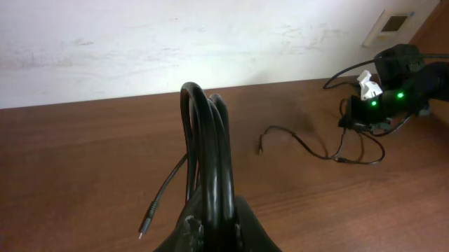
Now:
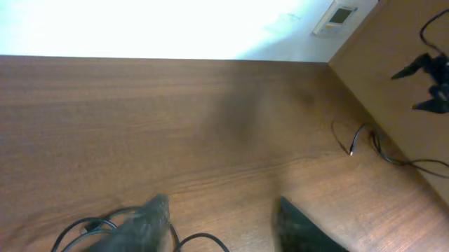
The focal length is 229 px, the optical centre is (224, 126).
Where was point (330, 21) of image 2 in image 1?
[383, 30]
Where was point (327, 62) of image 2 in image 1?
hidden
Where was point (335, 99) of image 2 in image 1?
hidden
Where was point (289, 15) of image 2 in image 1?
[334, 32]
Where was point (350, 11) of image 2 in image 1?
[405, 17]
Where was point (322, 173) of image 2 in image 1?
[391, 198]
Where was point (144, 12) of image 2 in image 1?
[194, 49]
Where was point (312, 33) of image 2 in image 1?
[363, 46]
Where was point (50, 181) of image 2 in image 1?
[120, 207]
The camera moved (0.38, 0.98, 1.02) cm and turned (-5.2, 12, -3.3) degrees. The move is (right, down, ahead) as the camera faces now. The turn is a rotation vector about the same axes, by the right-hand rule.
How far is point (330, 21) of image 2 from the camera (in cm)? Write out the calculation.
Same point in image 1: (383, 30)
Lens distortion: small
Without the rotation = (383, 30) rotated by (5.2, -12, 3.3) degrees = (330, 25)
Disparity in y = 25 − 21 = 4 px, too small to triangulate
Estimated depth ≈ 82.4 cm
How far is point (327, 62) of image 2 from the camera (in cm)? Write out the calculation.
Same point in image 1: hidden, so can't triangulate
Estimated depth ≈ 107.0 cm
